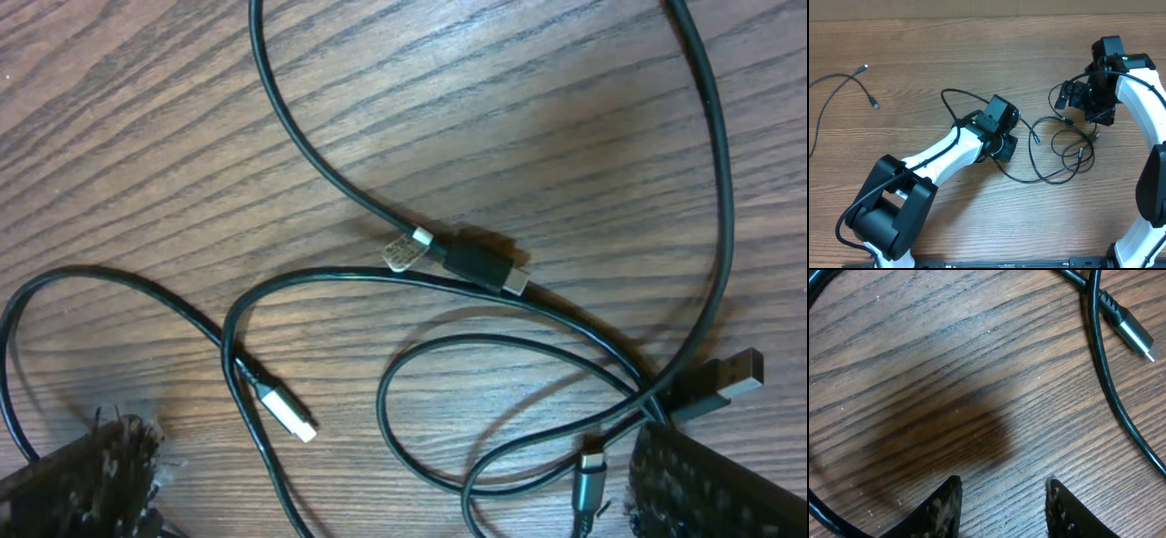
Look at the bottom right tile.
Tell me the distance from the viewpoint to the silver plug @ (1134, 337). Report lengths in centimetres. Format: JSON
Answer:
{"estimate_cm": 11.0}
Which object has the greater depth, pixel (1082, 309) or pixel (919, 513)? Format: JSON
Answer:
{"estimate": "pixel (1082, 309)"}
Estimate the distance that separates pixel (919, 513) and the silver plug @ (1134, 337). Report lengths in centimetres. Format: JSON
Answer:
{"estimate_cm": 11.6}
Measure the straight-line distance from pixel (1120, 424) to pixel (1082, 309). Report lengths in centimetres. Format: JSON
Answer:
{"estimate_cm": 6.2}
